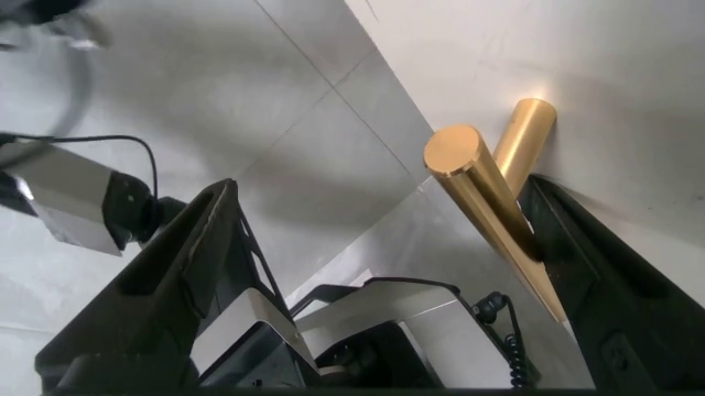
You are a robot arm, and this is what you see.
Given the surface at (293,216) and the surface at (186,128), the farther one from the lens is the surface at (293,216).
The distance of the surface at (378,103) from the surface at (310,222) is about 32.8 cm.
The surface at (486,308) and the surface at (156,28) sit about 74.1 cm from each other.
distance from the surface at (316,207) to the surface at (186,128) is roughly 32.8 cm
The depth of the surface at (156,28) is 49.2 cm.
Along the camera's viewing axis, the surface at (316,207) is 82.5 cm out.
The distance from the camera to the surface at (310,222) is 85.3 cm.
